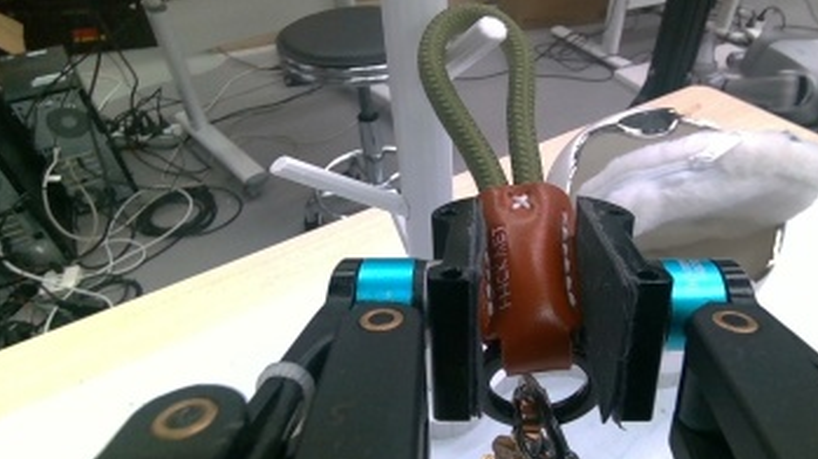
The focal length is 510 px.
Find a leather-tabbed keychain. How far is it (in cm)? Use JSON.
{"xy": [528, 303], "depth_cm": 9.8}
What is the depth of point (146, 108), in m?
1.686
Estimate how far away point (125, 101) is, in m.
1.736
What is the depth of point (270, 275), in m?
0.352
